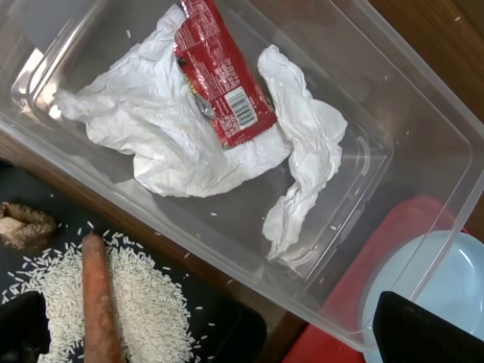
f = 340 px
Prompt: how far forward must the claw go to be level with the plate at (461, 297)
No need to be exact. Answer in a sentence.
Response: Only counting the approach direction, the plate at (461, 297) is forward of the fingertip plane by 22 centimetres.

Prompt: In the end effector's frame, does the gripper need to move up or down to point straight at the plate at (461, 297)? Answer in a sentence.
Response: In the gripper frame, pointing straight at the plate at (461, 297) requires the gripper to move down.

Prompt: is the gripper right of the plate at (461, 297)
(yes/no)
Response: No

